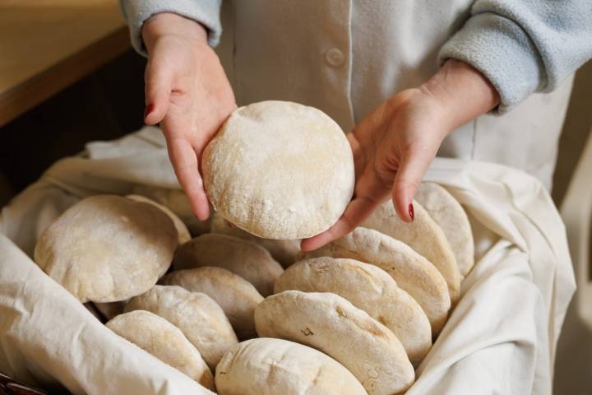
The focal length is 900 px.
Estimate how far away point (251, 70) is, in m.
1.018
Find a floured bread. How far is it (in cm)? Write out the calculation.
Position in the image: (364, 296)
Edge pixels: (298, 262), (430, 332)
Span in pixels = sqrt((430 - 298)**2 + (332 - 262)**2) = 149 px
Real span ~ 12.5 cm
Distance from the camera = focal length * real span / span in pixels = 900 * 12.5 / 149 = 75.5 cm
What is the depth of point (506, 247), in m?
0.859
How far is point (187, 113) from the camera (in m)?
0.842
